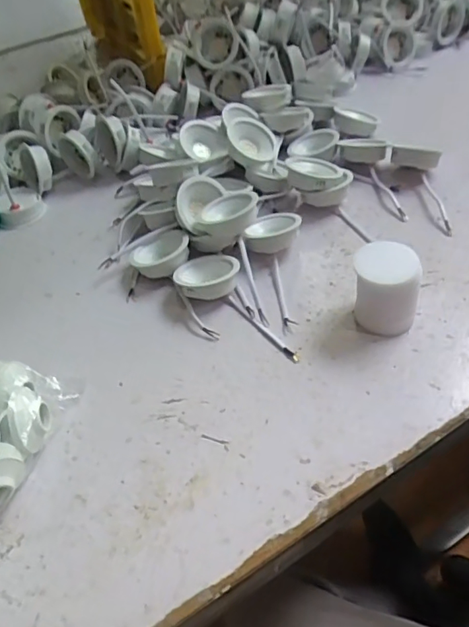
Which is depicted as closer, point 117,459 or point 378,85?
point 117,459

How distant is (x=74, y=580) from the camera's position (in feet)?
1.228

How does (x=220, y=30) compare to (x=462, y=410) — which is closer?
(x=462, y=410)

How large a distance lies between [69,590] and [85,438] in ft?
0.414

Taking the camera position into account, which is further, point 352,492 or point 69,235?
point 69,235

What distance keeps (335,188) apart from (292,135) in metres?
0.165

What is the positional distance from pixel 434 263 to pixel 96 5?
89.3 cm

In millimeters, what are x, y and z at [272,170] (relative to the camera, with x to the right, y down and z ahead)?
(49, -185, 673)

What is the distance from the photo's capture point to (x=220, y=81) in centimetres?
85.7

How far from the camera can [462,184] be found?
0.658 metres

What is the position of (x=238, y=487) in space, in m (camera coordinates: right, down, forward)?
(0.003, 0.141, 0.411)

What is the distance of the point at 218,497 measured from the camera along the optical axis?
408 mm

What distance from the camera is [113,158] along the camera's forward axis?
770 millimetres

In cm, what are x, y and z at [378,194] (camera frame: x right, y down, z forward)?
(18.4, -15.1, 66.2)

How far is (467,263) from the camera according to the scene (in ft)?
1.833

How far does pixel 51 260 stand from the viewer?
0.642 metres

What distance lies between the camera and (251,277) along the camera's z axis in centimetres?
56.7

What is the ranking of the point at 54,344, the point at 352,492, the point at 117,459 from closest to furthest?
the point at 352,492, the point at 117,459, the point at 54,344

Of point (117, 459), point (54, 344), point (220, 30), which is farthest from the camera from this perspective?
point (220, 30)

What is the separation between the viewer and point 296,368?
19.19 inches

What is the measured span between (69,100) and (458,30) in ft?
2.303

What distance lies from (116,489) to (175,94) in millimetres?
625

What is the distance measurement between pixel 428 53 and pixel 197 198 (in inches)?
23.07
